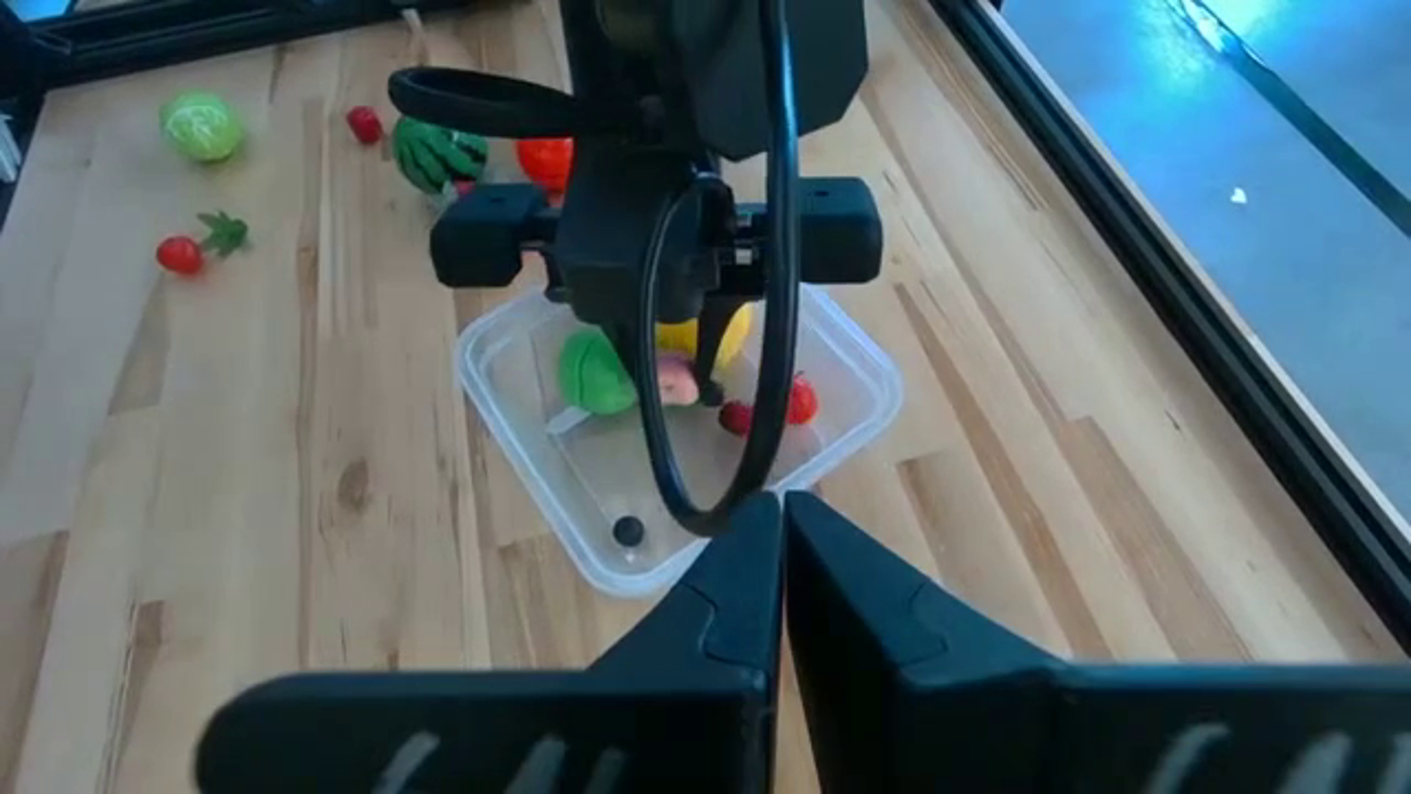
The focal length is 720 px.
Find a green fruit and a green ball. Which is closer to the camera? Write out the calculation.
Green fruit: at (203, 129), depth ≈ 50.9 cm
Green ball: at (596, 382), depth ≈ 37.7 cm
Compare the depths: 37.7 < 50.9
Answer: green ball
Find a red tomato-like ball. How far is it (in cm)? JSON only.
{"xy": [552, 155], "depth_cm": 47.2}
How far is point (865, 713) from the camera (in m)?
0.065
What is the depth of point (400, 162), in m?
0.464
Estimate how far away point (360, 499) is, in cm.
39.0
